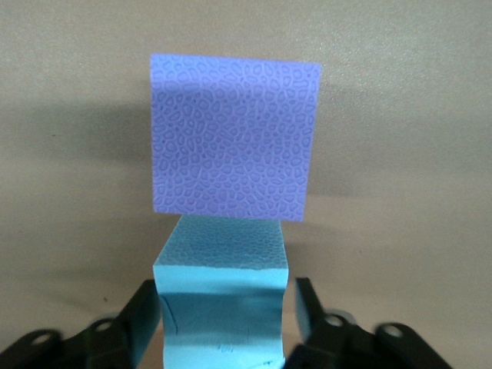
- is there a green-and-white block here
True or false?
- false
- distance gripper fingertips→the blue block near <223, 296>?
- approx. 48 millimetres
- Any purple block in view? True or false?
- true
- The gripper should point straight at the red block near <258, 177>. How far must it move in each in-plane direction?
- not in the image
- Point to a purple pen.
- no purple pen visible
